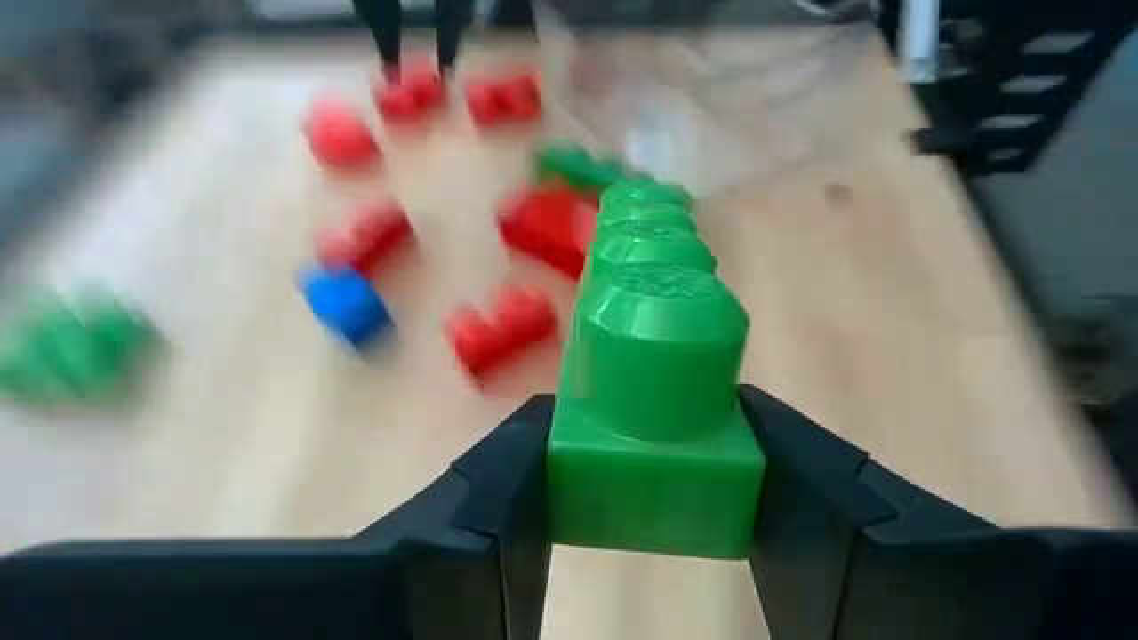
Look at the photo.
In this photo, of the green block at x=653, y=461 and the blue block at x=342, y=296, the more distant one is the blue block.
A gripper closing on the blue block at x=342, y=296 needs an opening of about 36 mm.
The object referred to as the green block at x=653, y=461 is roughly 45 mm long.
